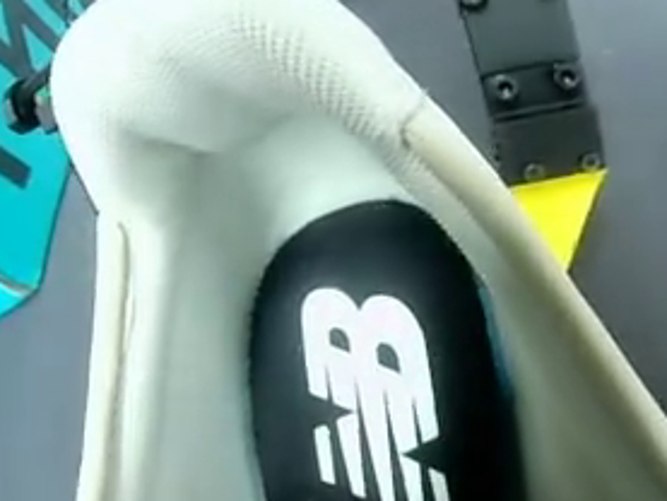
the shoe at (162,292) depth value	91mm
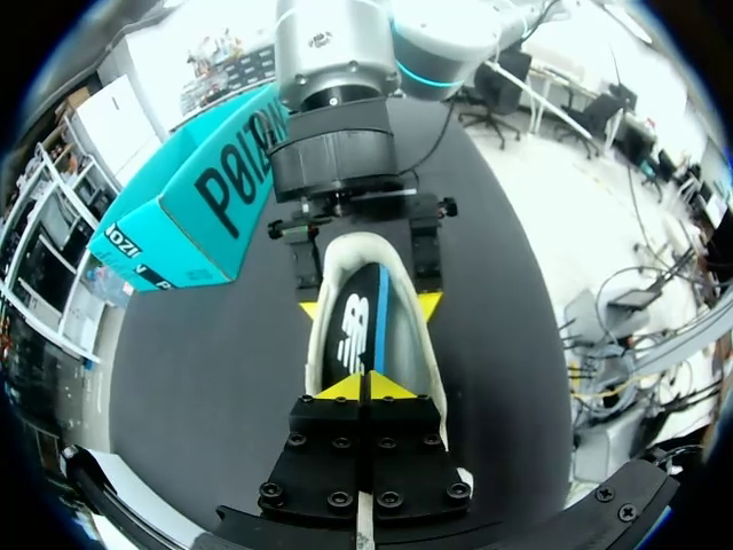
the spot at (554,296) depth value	975mm
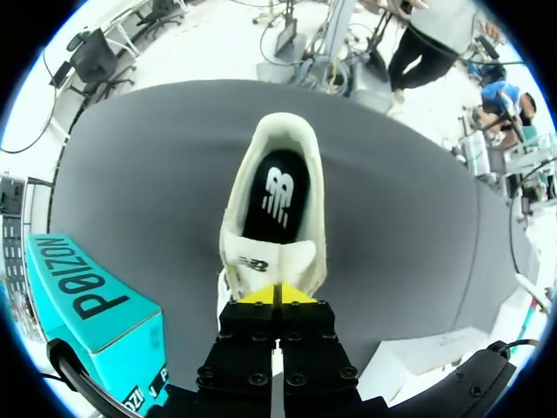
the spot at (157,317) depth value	196mm
